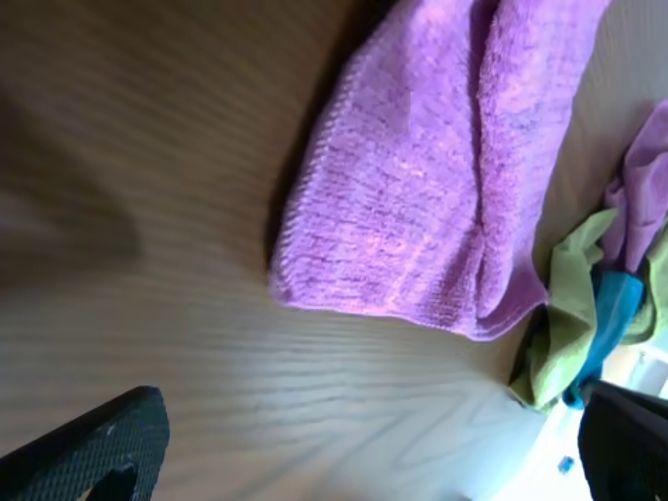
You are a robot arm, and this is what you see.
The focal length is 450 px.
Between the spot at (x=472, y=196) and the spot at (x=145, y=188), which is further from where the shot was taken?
the spot at (x=472, y=196)
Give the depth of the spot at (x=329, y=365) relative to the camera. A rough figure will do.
210 millimeters
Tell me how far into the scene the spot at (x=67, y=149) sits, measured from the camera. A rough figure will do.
96 millimeters
